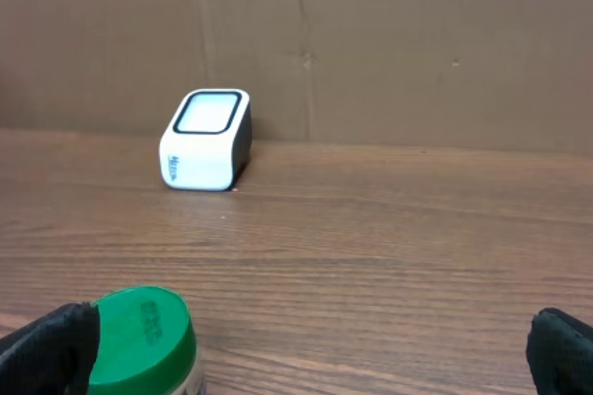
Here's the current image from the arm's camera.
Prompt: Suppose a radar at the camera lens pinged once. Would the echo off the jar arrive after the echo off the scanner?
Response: no

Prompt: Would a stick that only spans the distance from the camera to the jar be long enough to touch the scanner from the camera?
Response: no

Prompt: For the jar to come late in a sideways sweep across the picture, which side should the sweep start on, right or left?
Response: right

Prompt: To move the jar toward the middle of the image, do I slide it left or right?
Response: right

